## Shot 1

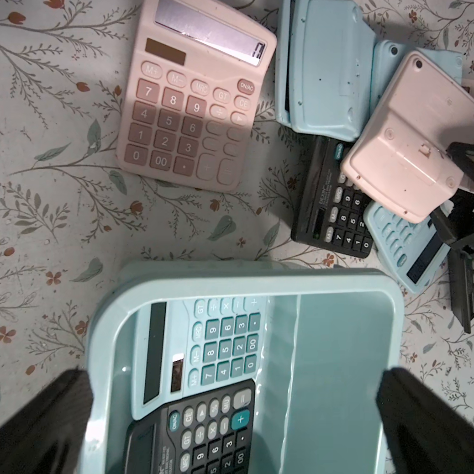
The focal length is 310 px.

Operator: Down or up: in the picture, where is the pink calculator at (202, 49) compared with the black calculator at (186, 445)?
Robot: up
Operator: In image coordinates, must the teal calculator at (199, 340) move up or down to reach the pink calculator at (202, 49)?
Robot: up
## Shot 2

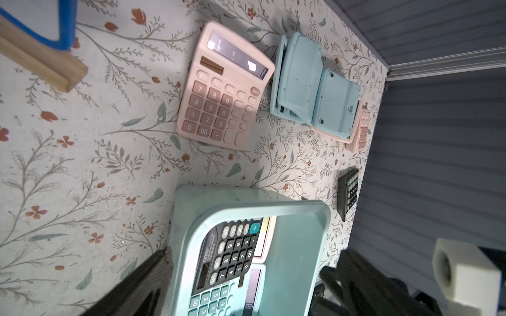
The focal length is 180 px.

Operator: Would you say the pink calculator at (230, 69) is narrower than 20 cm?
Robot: Yes
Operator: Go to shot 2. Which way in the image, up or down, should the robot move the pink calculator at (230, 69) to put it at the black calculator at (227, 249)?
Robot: down
